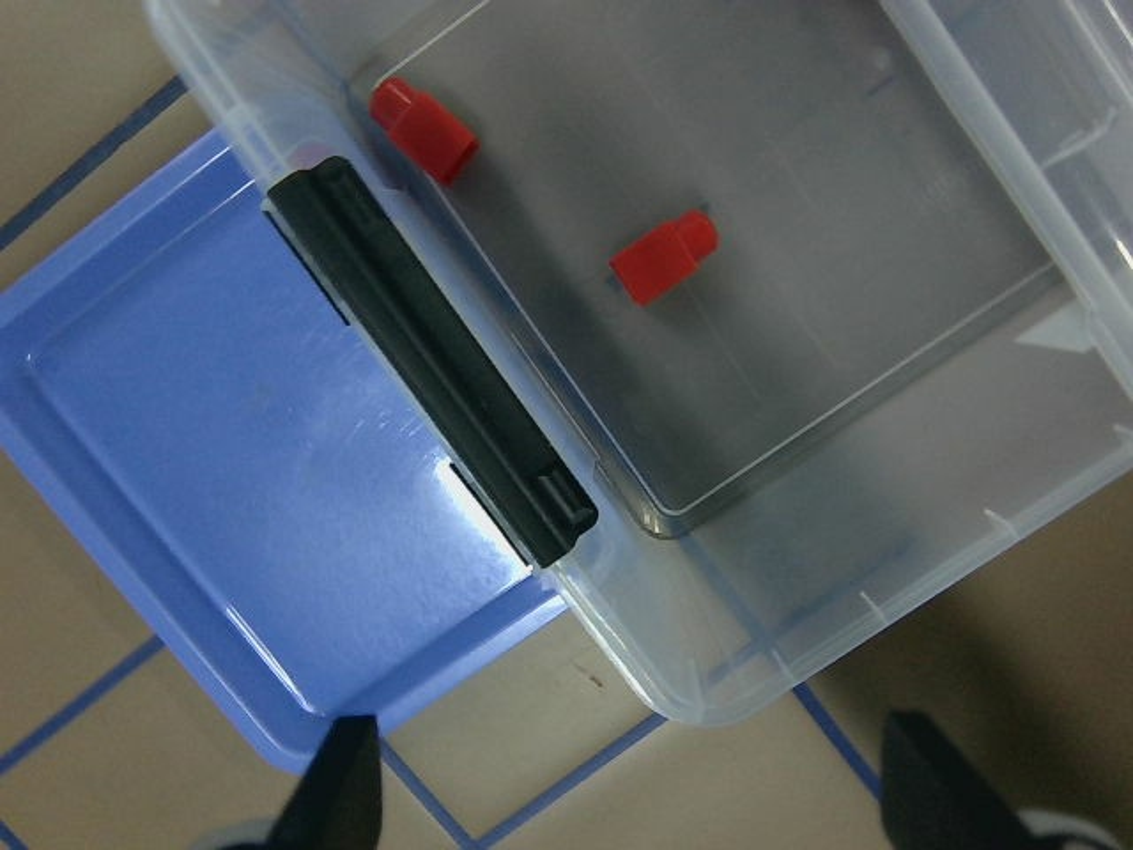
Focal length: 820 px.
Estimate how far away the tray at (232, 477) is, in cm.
47.3
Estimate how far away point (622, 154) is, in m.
0.469
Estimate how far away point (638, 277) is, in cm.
44.5
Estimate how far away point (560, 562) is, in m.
0.329
